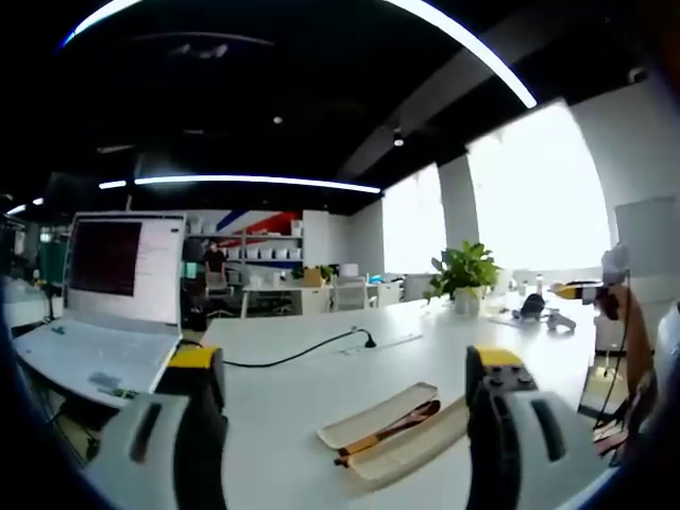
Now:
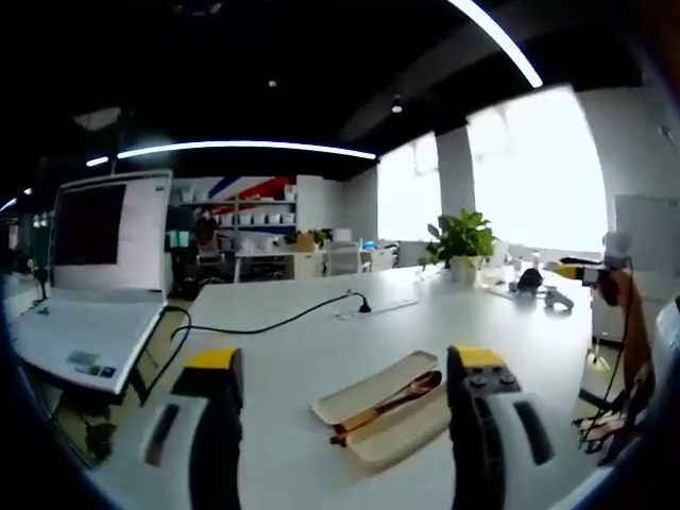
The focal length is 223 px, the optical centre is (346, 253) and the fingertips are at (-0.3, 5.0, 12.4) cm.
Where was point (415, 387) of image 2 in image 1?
[415, 415]
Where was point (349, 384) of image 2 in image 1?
[352, 413]
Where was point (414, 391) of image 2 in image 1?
[414, 419]
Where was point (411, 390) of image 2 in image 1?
[411, 418]
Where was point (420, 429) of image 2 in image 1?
[418, 452]
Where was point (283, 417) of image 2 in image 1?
[290, 442]
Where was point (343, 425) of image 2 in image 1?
[347, 449]
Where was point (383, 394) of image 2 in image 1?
[384, 422]
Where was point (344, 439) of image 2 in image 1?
[346, 461]
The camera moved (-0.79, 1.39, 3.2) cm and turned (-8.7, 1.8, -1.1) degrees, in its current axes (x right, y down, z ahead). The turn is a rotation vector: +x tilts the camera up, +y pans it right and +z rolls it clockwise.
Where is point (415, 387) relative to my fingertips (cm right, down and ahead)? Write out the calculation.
Same point in image 1: (415, 415)
Lens distortion: too large to triangulate
Estimated depth ≈ 27.2 cm
Right of the camera ≈ 10.1 cm
Down from the camera ≈ 19.6 cm
Offset = (right, down, depth) - fingertips = (10.1, 19.6, 27.2) - (-0.3, 5.0, 12.4) = (10.4, 14.6, 14.8) cm
Is that point where the fingertips would close? no
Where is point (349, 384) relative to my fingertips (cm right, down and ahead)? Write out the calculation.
Same point in image 1: (352, 413)
Lens distortion: too large to triangulate
Estimated depth ≈ 30.0 cm
Right of the camera ≈ 0.4 cm
Down from the camera ≈ 20.1 cm
Offset = (right, down, depth) - fingertips = (0.4, 20.1, 30.0) - (-0.3, 5.0, 12.4) = (0.7, 15.1, 17.6) cm
Is that point where the fingertips would close? no
